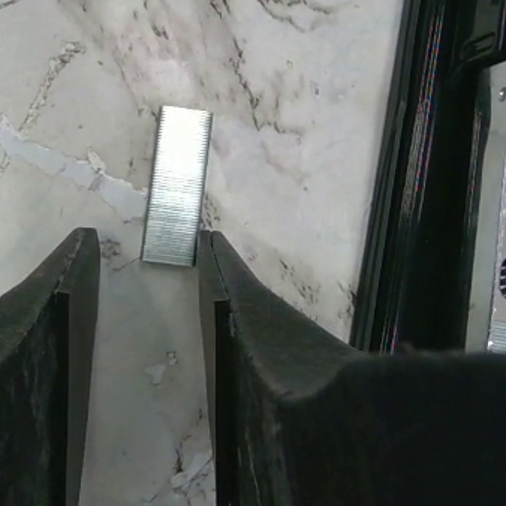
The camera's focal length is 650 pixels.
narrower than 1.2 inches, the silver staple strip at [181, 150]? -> yes
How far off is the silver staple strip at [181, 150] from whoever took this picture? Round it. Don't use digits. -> six inches
